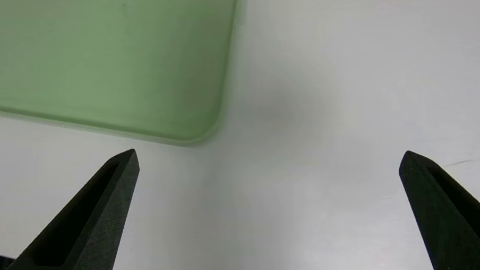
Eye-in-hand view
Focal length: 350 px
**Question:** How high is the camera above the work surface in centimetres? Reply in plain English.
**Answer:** It's 30.3 cm up.

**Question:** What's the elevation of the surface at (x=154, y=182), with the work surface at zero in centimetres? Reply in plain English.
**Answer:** Its height is 0.0 cm.

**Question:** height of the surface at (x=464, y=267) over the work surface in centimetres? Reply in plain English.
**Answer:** Its height is 21.5 cm.

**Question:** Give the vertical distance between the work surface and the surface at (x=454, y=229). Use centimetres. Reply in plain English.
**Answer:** It's 21.0 cm up.

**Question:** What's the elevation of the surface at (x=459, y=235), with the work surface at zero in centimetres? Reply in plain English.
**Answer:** Its height is 21.2 cm.

